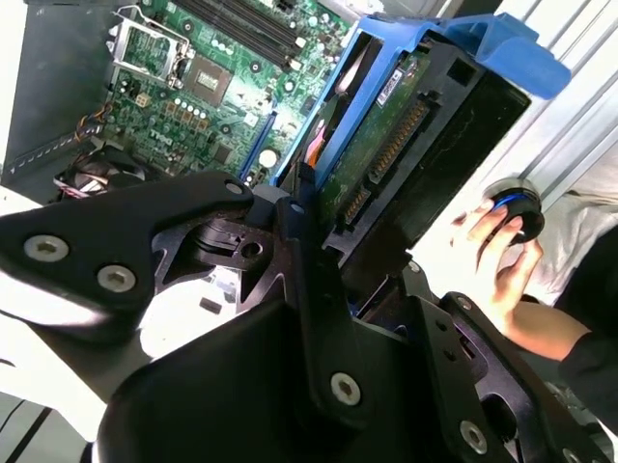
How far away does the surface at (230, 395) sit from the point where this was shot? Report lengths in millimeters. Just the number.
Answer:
63
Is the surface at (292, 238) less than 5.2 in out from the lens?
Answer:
yes
